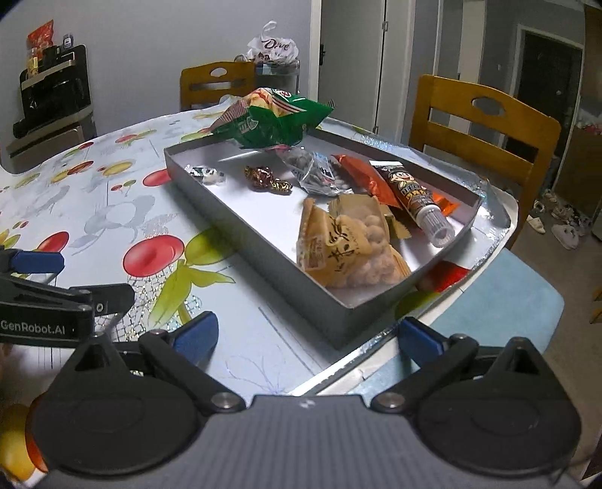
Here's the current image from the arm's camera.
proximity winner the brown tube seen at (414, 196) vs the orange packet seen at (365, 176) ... brown tube
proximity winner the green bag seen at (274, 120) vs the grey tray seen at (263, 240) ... grey tray
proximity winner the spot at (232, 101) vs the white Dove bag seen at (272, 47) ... spot at (232, 101)
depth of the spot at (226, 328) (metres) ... 0.159
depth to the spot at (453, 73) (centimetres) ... 247.8
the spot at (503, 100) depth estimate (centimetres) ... 52.5
